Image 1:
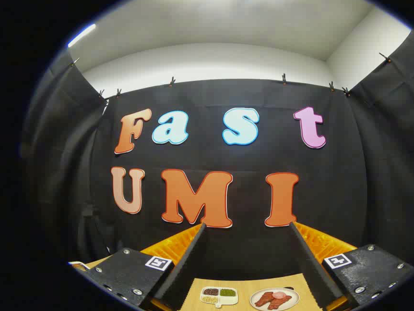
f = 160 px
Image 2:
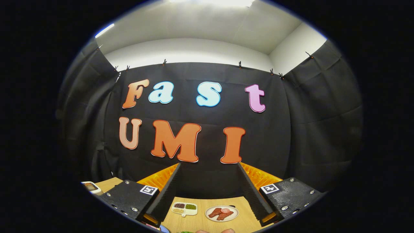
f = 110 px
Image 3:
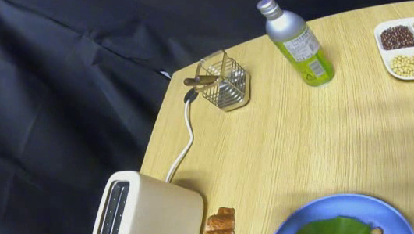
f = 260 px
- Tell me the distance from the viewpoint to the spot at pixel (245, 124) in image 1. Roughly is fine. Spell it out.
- seven hundred seventy-seven millimetres
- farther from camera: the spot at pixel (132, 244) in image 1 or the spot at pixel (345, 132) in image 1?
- the spot at pixel (132, 244) in image 1
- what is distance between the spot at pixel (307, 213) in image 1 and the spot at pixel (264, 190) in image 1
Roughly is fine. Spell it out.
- two hundred fifty-four millimetres
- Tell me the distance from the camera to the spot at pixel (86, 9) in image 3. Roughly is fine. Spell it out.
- eight hundred eleven millimetres
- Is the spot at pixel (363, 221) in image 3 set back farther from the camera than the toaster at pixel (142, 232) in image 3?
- no
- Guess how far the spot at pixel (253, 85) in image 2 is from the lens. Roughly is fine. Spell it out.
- eight hundred fourteen millimetres
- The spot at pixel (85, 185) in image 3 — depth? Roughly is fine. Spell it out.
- eight hundred thirty-four millimetres
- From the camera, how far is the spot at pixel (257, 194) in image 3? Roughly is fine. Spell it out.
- three hundred ninety-three millimetres
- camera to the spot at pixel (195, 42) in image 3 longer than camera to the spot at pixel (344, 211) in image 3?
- yes
